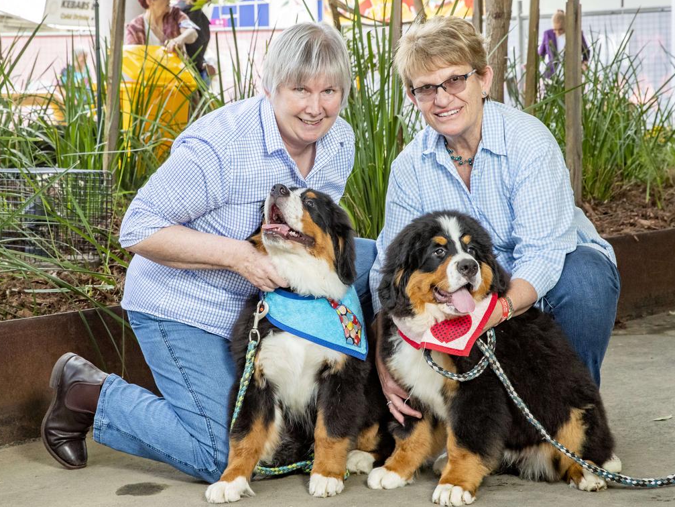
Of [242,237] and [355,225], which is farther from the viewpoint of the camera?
[355,225]

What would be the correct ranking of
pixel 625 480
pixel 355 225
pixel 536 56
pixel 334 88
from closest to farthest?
1. pixel 625 480
2. pixel 334 88
3. pixel 355 225
4. pixel 536 56

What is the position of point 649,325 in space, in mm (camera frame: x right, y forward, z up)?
(1930, 5046, -446)

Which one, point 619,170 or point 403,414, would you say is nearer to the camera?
point 403,414

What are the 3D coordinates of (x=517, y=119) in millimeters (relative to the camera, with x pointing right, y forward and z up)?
(665, 3016, 495)

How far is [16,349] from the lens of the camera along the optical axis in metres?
3.33

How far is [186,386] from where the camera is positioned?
2883 millimetres

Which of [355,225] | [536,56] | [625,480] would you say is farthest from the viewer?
[536,56]

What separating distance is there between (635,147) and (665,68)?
4431 mm

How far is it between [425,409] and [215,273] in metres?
0.88

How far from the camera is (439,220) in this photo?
2.61 metres

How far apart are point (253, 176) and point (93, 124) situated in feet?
7.97

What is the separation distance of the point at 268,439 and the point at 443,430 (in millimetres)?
597

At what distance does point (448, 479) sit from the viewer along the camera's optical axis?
254cm

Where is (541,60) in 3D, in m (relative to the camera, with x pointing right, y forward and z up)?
(1.61, 6.42, 1.52)

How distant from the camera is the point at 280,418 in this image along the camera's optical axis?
8.97 ft

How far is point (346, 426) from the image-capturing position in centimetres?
266

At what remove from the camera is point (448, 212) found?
8.80 ft

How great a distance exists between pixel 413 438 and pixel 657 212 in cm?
375

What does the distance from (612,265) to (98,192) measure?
2550 millimetres

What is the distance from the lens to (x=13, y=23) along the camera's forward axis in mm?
8997

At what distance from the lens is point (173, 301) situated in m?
2.91

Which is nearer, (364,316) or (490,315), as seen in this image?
(490,315)
